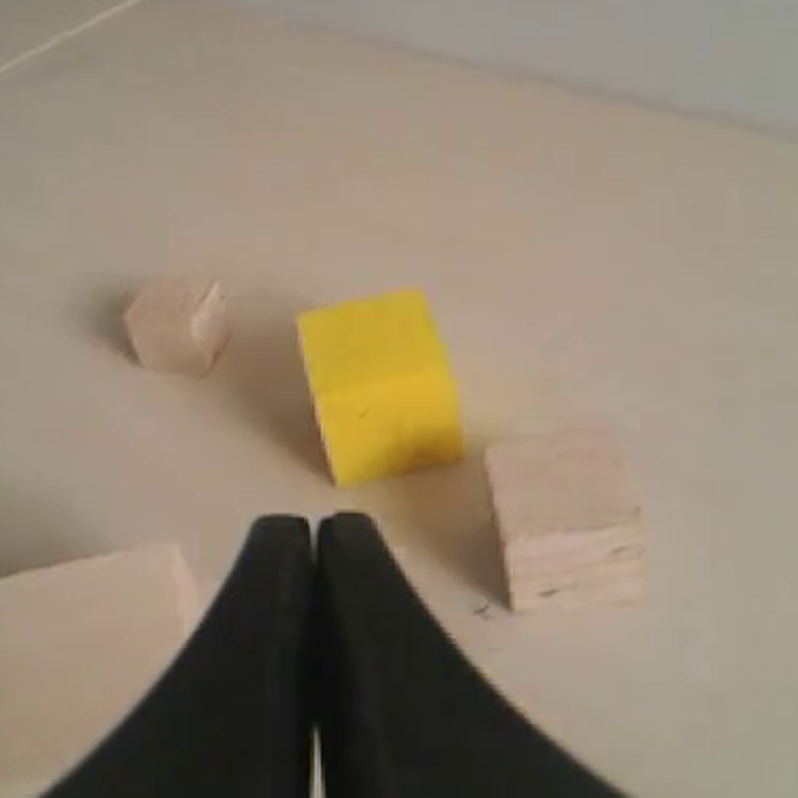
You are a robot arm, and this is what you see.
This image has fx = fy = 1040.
<question>Please check if the grained pale cube at (x=568, y=518)'s width goes beyond 2.2 cm. (Y/N)</question>
<answer>Y</answer>
<question>Any idea how wide the yellow cube at (x=381, y=381) is? Answer in centimeters.</question>
<answer>approx. 6.0 cm</answer>
<question>What is the true 3D distance from the yellow cube at (x=381, y=381) to the grained pale cube at (x=568, y=518)? Answer in centimeters.</question>
<answer>approx. 9.8 cm</answer>
